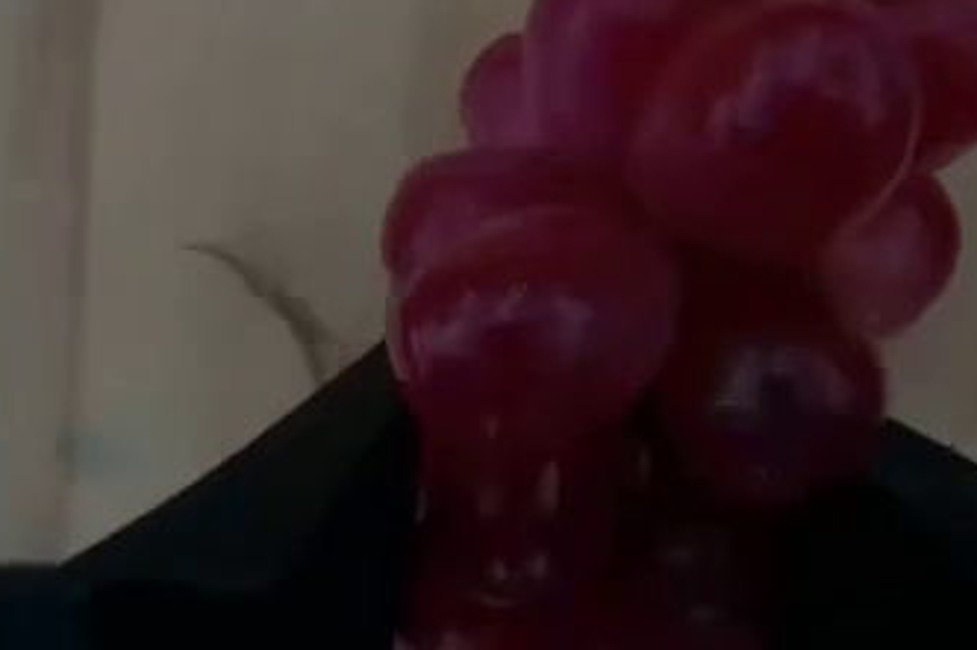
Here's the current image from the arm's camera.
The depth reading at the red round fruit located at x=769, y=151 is 0.07 meters.
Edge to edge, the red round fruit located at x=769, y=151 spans 0.02 meters.
